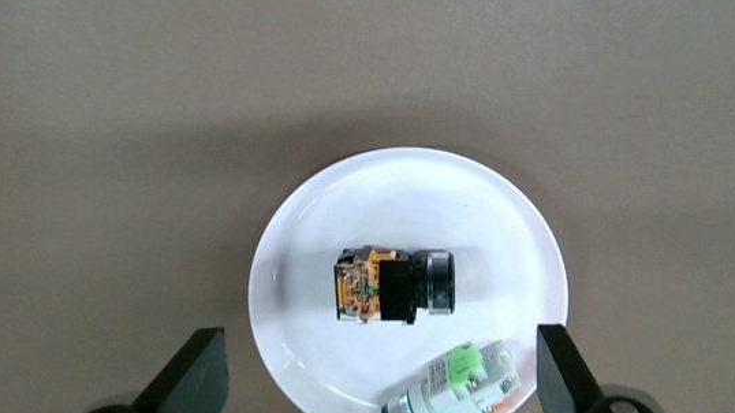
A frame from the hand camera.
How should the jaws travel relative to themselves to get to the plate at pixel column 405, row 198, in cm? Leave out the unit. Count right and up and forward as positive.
[0.6, 1.0, 15.0]
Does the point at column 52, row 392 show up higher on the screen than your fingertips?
no
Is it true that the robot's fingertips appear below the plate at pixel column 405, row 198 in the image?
yes
